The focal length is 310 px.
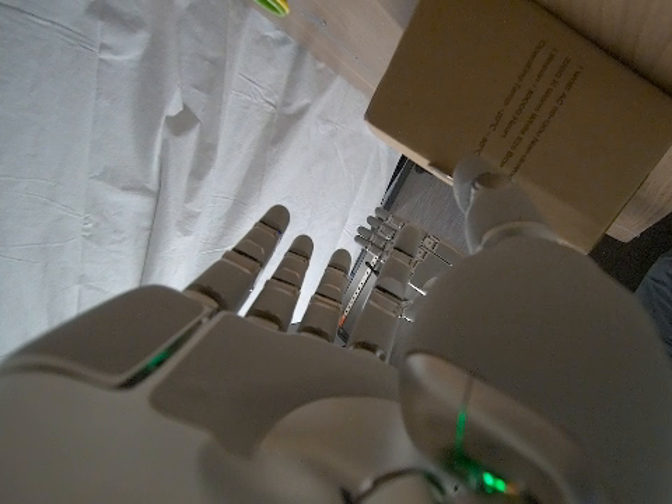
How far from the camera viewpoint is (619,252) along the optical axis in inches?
50.68

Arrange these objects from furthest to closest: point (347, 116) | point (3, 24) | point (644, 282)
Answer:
point (644, 282)
point (347, 116)
point (3, 24)

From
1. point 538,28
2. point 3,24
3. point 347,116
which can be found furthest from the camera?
point 347,116

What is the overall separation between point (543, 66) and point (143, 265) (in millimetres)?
860

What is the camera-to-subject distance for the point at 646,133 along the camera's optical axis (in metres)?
0.154

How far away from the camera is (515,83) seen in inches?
6.32

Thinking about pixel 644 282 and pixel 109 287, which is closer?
pixel 109 287

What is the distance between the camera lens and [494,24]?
0.515ft

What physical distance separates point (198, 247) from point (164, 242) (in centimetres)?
10.2

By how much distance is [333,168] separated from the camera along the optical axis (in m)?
1.021

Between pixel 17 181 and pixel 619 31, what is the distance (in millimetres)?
788

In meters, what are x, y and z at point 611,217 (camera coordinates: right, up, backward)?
(0.156, 0.018, -0.166)

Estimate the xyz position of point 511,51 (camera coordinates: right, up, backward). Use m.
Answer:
(0.092, 0.097, -0.158)

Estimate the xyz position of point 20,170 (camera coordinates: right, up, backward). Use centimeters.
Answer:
(-52.1, 12.4, -55.8)

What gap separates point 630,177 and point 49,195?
811 mm

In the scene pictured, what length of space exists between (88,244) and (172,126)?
28.9 cm

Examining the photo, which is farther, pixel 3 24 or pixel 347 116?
pixel 347 116

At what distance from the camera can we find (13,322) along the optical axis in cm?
67.1

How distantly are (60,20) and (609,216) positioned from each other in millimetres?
725

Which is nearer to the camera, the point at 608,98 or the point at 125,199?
the point at 608,98

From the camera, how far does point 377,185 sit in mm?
1218

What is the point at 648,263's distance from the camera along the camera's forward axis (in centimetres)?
117.4

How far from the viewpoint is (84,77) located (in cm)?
55.8
